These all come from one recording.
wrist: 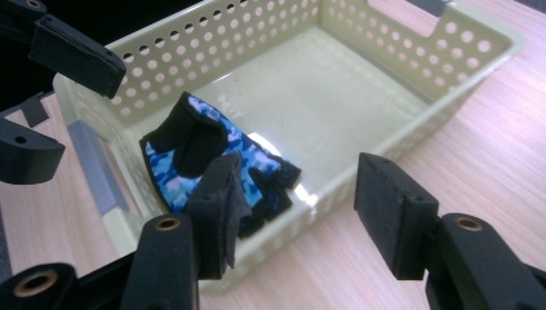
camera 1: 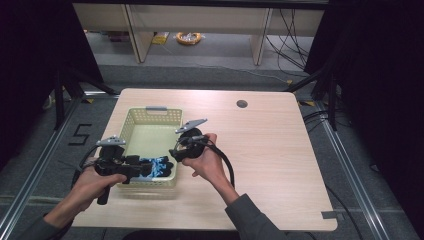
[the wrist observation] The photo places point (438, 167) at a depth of 244 mm.
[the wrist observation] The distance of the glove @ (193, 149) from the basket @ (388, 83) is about 210 mm.
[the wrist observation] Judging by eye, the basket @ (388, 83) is 296 mm from the camera.
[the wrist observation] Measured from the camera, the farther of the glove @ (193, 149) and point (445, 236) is the glove @ (193, 149).
